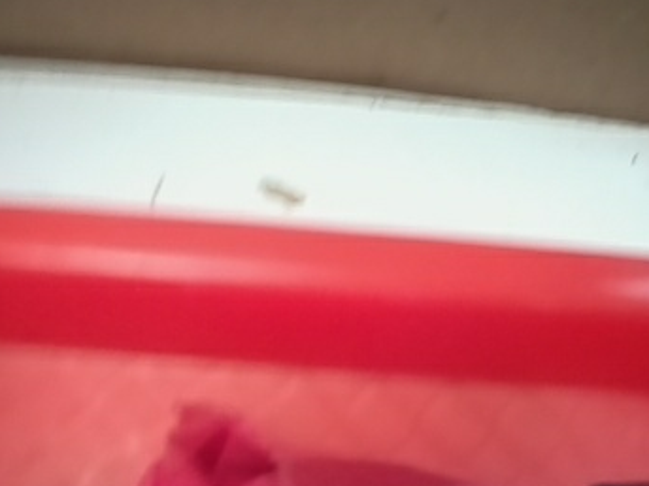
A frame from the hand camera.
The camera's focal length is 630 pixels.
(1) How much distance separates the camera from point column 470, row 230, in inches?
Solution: 5 in.
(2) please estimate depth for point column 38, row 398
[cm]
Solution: 9 cm.
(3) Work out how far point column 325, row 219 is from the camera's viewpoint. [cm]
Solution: 12 cm.
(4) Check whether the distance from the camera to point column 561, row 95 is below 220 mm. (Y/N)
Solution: Y.
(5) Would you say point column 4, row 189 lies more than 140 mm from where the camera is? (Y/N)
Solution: N.
